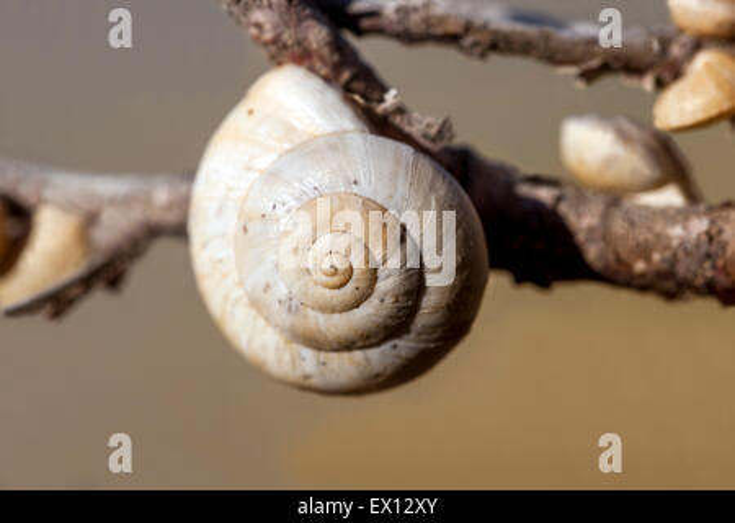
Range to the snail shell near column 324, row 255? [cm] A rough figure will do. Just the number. 6
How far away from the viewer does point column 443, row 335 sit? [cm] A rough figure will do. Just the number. 6
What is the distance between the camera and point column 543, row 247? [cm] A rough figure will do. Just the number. 7
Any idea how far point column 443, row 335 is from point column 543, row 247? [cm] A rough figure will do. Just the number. 1
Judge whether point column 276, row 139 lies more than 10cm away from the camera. No
